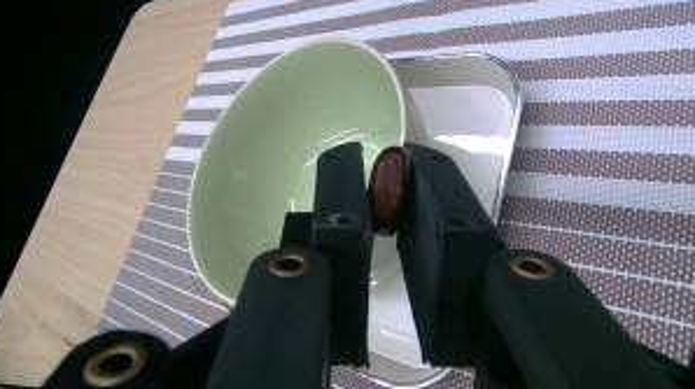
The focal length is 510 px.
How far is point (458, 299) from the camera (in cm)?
7.6
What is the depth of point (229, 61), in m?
0.415
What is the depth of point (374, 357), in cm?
22.2
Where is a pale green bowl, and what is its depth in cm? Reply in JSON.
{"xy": [323, 101], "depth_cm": 25.9}
